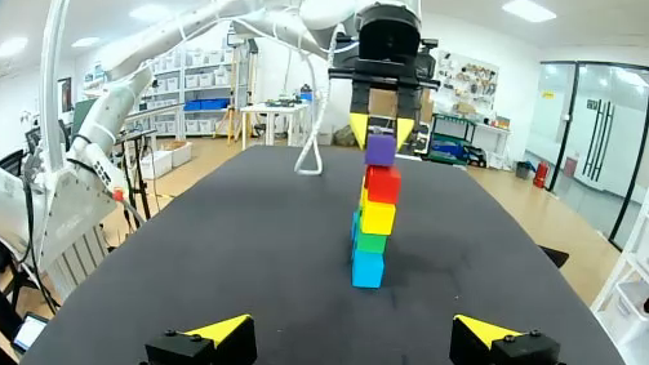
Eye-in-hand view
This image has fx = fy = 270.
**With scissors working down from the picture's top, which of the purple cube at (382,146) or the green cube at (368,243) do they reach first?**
The purple cube.

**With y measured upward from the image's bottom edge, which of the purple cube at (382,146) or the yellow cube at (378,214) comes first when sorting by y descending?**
The purple cube.

